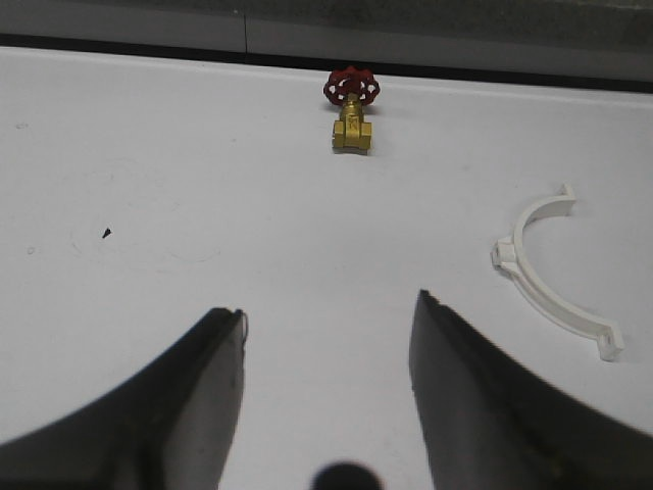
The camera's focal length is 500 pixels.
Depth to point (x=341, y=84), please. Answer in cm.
47.2 centimetres, roughly.
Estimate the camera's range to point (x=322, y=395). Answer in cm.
31.7 centimetres.
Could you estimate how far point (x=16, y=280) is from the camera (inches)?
Looks like 13.7 inches.
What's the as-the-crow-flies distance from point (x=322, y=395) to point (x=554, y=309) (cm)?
I get 17.7 centimetres.
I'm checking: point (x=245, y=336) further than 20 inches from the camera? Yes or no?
no
